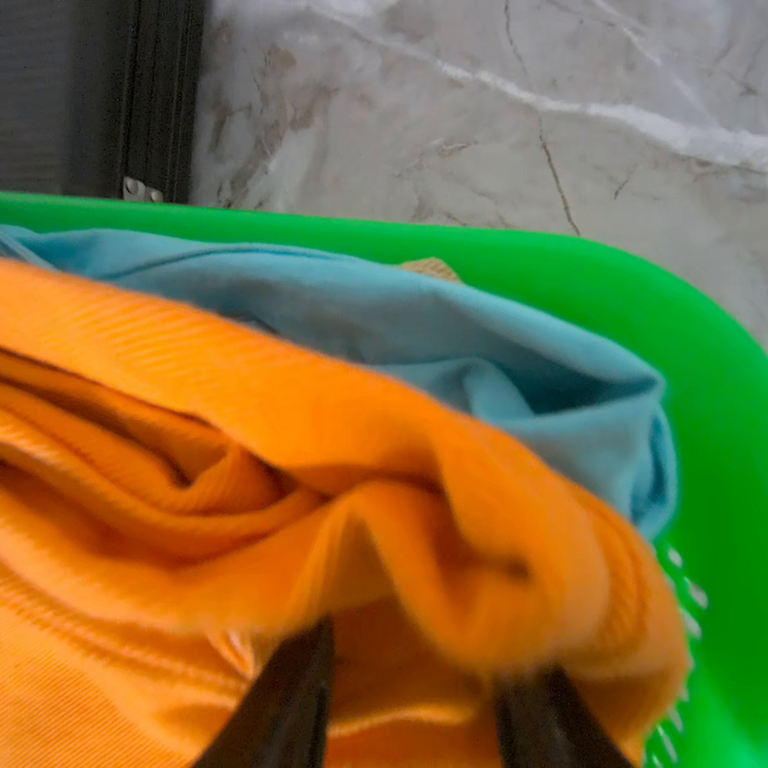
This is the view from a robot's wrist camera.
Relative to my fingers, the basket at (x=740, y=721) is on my right.
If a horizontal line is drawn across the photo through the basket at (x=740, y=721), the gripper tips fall above it.
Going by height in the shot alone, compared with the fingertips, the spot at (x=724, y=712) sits lower.
